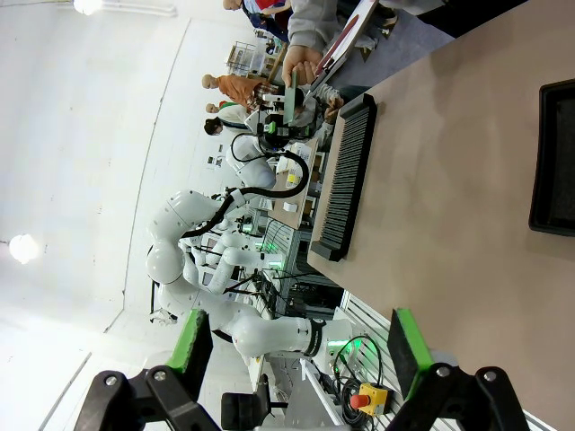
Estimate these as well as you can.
Given the spot at 57,280 and the spot at 434,394, the farther one from the lens is the spot at 57,280.
Comparing the spot at 384,370 with the spot at 492,237, the object at greater depth is the spot at 384,370.
Along the camera's viewing axis, the spot at 124,360 is 332 centimeters out.
Out of the spot at 97,325 and the spot at 474,291, the one further from the camera is the spot at 97,325.
In the real scene, the spot at 384,370 and the spot at 434,394 are separated by 85 centimeters, point to point.
